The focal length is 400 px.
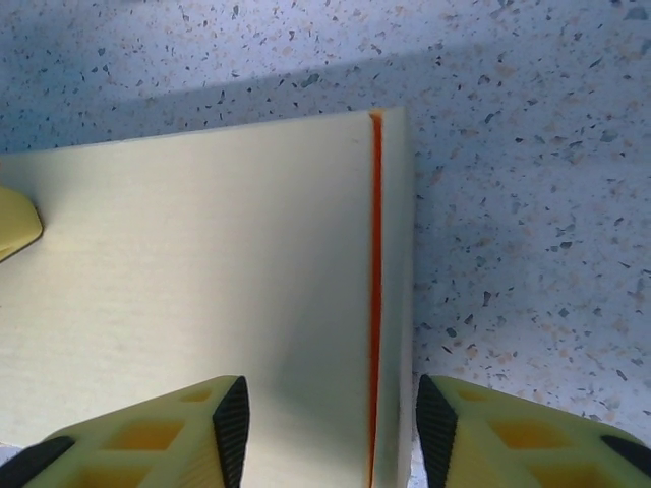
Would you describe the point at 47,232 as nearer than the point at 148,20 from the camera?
Yes

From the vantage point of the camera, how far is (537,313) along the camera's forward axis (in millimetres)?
120

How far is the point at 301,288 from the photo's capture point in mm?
106

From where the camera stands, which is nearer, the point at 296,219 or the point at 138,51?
the point at 296,219

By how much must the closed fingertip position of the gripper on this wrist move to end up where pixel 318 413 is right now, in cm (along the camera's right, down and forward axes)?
(-0.3, 0.8, 1.0)

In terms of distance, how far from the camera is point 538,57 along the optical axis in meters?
0.12

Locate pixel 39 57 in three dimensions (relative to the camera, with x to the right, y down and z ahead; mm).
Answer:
(-144, -95, 197)

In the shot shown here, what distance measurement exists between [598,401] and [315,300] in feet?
0.29

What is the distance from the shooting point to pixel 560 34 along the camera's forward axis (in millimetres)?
120

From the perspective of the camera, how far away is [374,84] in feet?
0.46

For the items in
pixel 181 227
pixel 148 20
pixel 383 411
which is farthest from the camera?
pixel 148 20

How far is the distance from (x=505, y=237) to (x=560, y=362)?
0.133 ft

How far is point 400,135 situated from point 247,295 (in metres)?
0.06

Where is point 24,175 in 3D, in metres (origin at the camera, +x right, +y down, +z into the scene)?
(-0.108, -0.026, 0.141)

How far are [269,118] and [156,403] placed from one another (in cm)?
11.2

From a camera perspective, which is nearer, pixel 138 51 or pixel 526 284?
pixel 526 284

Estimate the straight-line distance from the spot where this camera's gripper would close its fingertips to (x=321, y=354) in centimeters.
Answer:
1.3

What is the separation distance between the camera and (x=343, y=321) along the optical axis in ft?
0.34

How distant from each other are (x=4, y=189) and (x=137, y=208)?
0.145ft

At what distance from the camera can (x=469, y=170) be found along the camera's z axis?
128 mm

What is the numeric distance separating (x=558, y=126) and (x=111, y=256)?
146mm

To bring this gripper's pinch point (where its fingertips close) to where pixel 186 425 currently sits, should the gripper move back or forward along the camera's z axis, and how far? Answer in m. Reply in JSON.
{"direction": "back", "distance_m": 0.026}

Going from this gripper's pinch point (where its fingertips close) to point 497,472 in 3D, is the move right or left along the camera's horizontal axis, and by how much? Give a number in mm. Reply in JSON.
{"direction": "right", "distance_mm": 22}

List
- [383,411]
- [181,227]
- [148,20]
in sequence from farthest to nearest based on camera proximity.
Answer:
[148,20] → [181,227] → [383,411]

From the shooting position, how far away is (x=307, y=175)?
10.7cm

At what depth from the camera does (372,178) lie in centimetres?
10.2

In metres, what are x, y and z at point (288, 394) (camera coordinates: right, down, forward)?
(-0.010, 0.039, 0.106)
